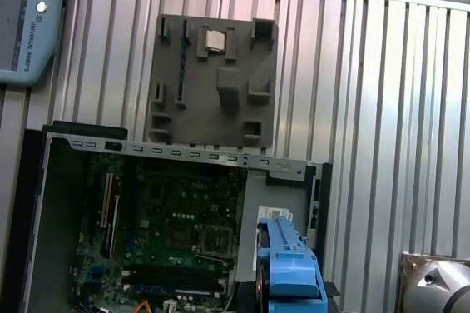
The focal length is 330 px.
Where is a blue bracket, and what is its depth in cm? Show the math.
Position in the image: (298, 299)
Opposite edges: (269, 294), (324, 289)
Size in pixels = √((324 − 269)² + (294 − 289)²) = 55 px
Actual size ≈ 2.1 cm
Distance from the camera = focal length × actual size / size in pixels = 330 × 2.1 / 55 = 12.6 cm
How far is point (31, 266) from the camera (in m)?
0.371
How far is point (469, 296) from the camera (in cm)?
46.4
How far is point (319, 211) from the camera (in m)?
0.400
